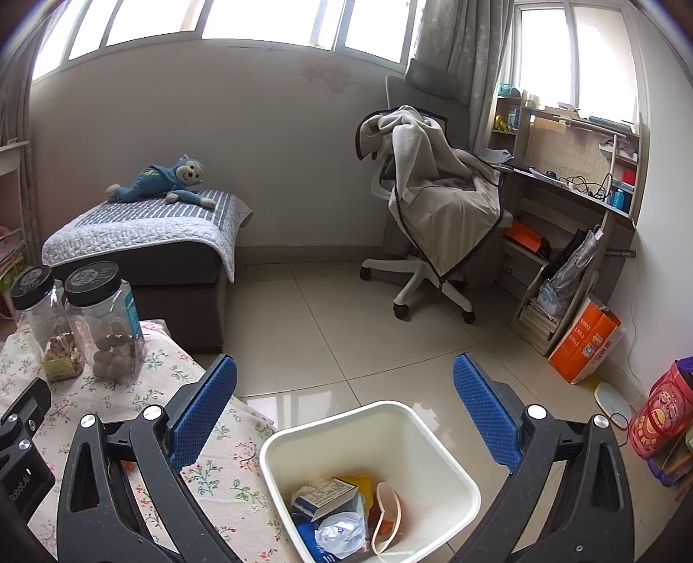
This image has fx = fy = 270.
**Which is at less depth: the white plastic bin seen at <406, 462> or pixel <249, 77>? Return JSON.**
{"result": "white plastic bin seen at <406, 462>"}

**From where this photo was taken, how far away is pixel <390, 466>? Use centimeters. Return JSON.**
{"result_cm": 38.2}

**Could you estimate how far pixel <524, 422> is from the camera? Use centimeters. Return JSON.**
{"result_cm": 6.1}

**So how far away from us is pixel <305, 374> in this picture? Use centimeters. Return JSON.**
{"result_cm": 71.1}

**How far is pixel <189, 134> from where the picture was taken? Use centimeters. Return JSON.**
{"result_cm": 83.2}

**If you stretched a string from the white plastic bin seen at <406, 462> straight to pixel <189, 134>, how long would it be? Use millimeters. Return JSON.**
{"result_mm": 1254}

